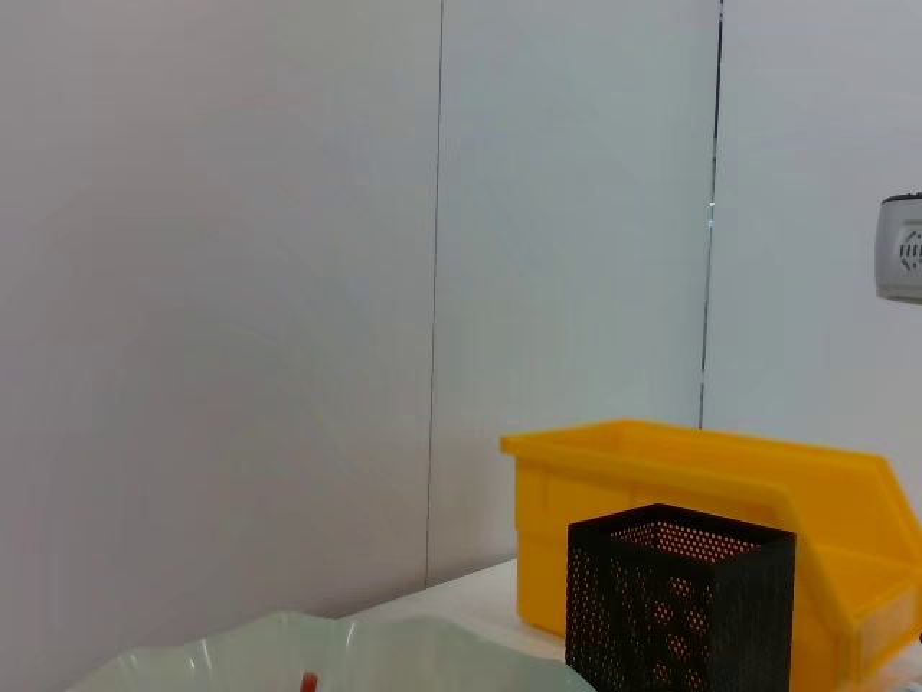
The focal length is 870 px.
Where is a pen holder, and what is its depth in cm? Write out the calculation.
Position in the image: (677, 591)
Endpoints: (566, 598), (793, 598)
Span in the image = 793 - 566 = 227 px
True span: about 9.7 cm
Depth = focal length * true span / span in the image = 870 * 9.7 / 227 = 37.2 cm
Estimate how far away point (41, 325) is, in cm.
44.4
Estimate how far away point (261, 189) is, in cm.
53.0
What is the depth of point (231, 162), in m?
0.51
